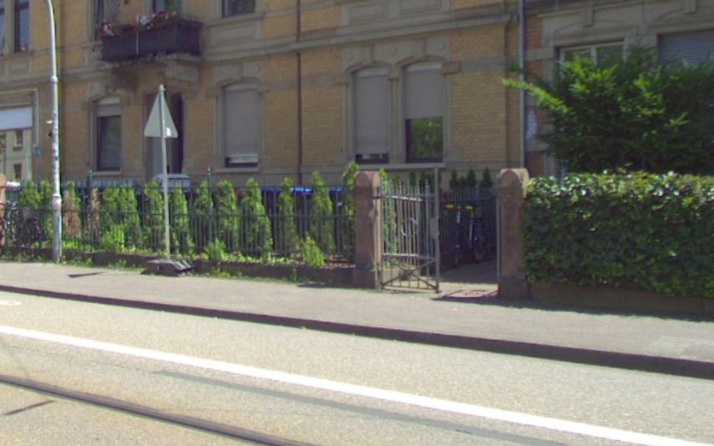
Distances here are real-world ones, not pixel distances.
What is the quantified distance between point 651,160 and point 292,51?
9.43 metres

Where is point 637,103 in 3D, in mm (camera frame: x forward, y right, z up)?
(12599, 3658, 1603)

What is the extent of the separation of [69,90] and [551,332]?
17.3m

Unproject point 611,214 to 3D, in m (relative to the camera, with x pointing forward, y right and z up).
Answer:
(10.54, 2.77, 0.12)

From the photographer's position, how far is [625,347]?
351 inches

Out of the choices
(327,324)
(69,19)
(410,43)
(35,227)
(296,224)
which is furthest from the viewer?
(69,19)

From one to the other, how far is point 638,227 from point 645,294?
2.39 ft

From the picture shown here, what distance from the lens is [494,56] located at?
682 inches

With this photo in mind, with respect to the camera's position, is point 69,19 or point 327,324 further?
point 69,19

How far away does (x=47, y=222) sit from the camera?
626 inches

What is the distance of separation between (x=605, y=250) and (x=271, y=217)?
236 inches

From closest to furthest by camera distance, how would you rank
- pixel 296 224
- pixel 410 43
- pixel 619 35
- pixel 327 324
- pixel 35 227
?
pixel 327 324 → pixel 296 224 → pixel 35 227 → pixel 619 35 → pixel 410 43

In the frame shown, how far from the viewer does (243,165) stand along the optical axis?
2072cm

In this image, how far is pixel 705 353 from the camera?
8.68m

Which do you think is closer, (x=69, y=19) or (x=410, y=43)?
(x=410, y=43)

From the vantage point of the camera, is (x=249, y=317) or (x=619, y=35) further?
(x=619, y=35)

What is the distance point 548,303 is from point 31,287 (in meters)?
7.93

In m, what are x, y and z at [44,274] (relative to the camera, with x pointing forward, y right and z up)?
(15.21, -5.77, -0.97)

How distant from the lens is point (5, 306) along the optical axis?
12.0 metres

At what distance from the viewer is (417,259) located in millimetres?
14200

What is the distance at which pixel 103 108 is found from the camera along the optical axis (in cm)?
2266

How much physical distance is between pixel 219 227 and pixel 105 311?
10.7 ft

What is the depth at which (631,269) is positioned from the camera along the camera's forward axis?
411 inches
